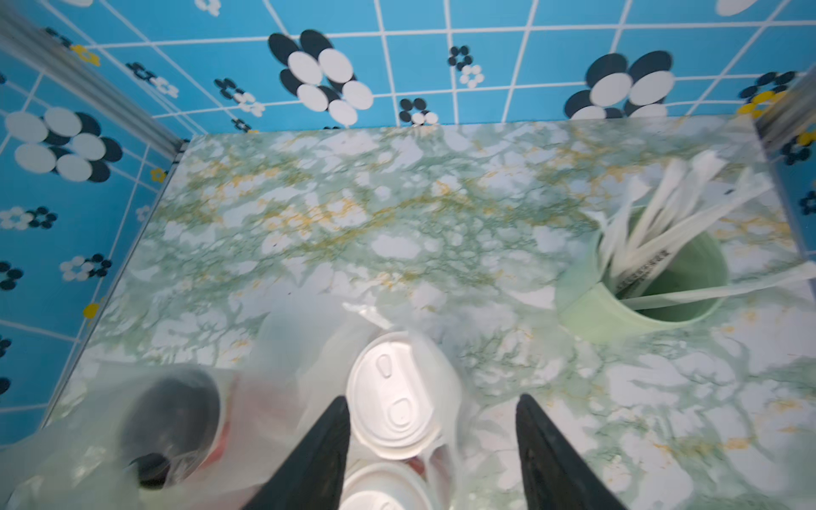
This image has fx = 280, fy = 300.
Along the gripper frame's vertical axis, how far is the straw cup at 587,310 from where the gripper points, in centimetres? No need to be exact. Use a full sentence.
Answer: In the end effector's frame, the vertical correction needed to align with the straw cup at 587,310 is 10 cm down.
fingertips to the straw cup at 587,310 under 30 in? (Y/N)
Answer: Y
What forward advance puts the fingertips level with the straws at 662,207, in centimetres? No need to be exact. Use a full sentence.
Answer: Along the tool axis, the straws at 662,207 sits beyond the tool tip by 18 cm.
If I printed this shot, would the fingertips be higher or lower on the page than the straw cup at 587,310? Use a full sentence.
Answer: The fingertips are lower in the shot.
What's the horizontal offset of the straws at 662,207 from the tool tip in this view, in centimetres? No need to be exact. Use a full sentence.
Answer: The TCP must translate sideways to align with the straws at 662,207, by 21 cm to the right.
